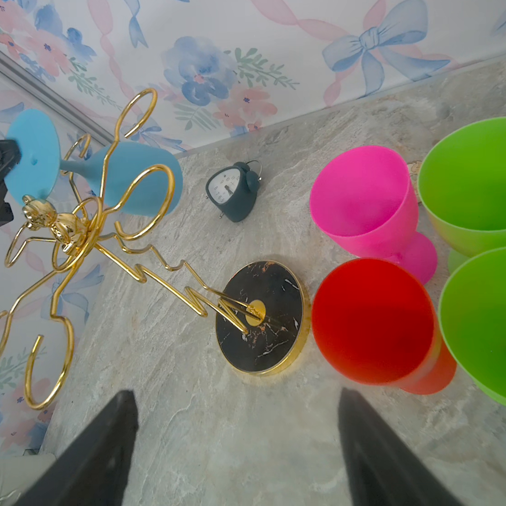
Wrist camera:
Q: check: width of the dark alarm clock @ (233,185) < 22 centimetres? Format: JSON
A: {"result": true}
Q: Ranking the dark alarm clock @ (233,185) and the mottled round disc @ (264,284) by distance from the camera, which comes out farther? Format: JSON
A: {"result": "dark alarm clock"}
